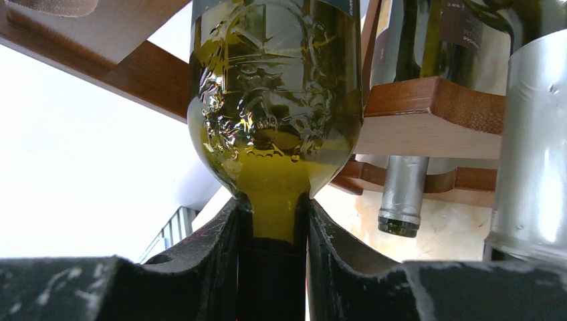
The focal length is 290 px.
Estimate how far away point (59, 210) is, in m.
0.457
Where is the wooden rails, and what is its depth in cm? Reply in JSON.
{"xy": [435, 100], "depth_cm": 9.5}
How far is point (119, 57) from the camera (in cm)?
11.2
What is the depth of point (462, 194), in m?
0.189
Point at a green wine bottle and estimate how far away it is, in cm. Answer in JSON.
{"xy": [274, 114], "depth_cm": 9.6}
